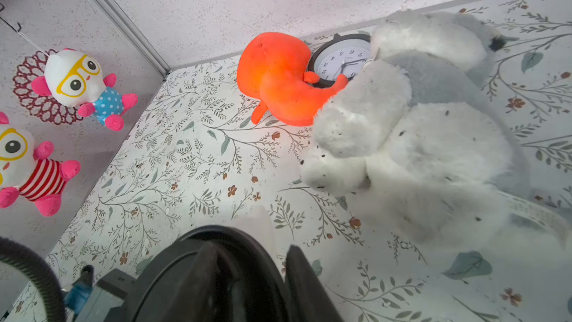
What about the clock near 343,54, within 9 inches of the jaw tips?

nope

